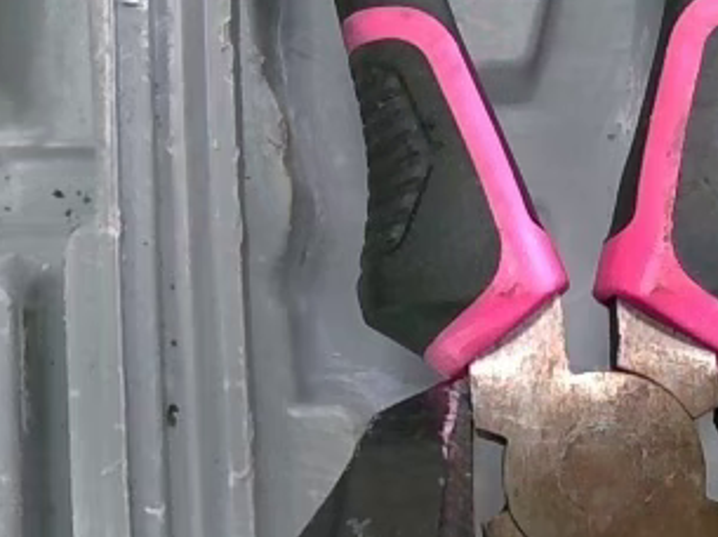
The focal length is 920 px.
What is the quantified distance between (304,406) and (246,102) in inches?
1.67

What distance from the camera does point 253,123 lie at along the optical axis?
133 mm

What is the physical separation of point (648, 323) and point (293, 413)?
0.054 metres

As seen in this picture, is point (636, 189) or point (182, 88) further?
point (182, 88)

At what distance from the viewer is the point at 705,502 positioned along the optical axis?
0.088 metres

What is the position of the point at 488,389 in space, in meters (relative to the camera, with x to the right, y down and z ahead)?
(0.014, 0.013, 0.096)

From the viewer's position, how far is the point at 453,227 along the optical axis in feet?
0.322

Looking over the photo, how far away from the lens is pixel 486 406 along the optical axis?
3.79 inches

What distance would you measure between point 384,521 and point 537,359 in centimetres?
3.3

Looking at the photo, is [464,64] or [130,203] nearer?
[464,64]

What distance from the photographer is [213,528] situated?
0.125 metres

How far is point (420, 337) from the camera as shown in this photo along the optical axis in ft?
0.326

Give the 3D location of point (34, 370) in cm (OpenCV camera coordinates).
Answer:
(-4.4, 1.4, 13.6)

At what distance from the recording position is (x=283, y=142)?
0.438 feet

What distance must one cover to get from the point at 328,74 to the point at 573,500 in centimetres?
7.3

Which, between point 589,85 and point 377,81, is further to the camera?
point 589,85

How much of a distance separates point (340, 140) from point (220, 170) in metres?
0.017

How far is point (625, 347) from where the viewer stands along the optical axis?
9.4 cm

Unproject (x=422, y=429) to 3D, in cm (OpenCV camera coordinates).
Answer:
(0.6, 1.5, 8.4)

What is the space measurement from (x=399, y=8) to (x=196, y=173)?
39mm

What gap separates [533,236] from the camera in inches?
3.81
